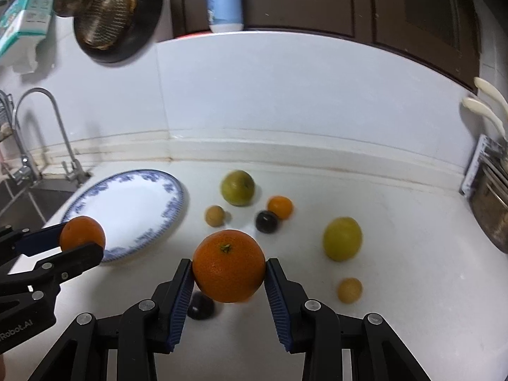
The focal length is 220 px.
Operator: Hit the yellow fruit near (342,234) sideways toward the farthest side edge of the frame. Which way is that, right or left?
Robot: left
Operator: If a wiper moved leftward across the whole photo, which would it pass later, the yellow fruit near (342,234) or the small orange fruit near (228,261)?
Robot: the small orange fruit
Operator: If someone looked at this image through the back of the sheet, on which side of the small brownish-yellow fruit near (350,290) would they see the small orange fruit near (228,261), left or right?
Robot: right
